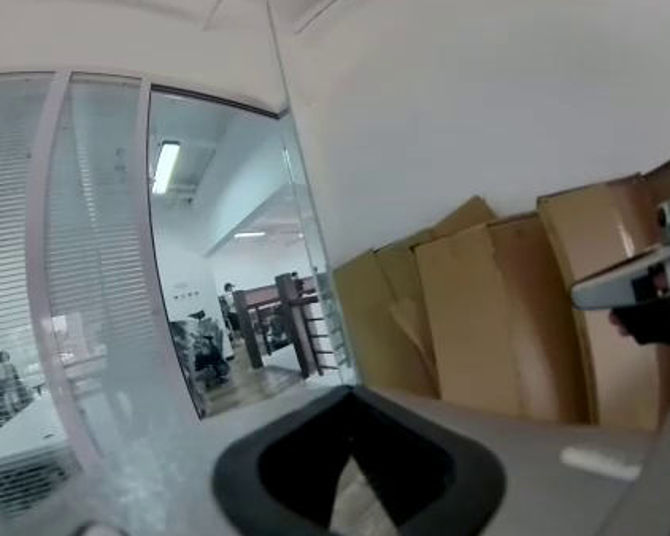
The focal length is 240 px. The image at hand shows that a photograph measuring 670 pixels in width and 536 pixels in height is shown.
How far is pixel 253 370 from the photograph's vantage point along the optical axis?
10.351 feet

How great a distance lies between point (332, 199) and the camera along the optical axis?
1.520 metres

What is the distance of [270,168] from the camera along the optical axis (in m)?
2.254

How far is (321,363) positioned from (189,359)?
4.049 ft

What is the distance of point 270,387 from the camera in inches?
96.02

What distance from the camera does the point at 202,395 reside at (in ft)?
6.187

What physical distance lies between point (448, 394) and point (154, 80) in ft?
6.238

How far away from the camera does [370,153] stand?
131.0 centimetres

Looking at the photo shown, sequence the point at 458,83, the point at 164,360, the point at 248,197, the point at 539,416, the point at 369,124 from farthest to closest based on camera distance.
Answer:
1. the point at 248,197
2. the point at 369,124
3. the point at 458,83
4. the point at 164,360
5. the point at 539,416

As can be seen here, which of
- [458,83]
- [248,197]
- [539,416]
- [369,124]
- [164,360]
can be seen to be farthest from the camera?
[248,197]

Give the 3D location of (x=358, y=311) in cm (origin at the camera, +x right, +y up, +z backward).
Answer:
(11.6, -22.1, -118.7)

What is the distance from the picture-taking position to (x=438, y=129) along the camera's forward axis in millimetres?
1039

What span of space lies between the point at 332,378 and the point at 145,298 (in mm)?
1822

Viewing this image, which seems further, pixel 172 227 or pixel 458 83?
pixel 172 227

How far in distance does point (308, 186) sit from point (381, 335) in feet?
3.187

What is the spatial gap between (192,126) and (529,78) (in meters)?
3.412

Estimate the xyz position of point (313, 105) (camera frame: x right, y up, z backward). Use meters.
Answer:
(-0.163, 1.215, -1.579)

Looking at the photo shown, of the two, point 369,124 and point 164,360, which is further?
point 369,124

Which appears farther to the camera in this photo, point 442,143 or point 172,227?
point 172,227

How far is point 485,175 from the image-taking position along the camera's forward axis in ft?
3.047

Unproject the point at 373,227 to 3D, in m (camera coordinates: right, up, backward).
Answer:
(0.222, 0.232, -1.339)

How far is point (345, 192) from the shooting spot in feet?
4.776

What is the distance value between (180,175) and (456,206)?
3.978 metres
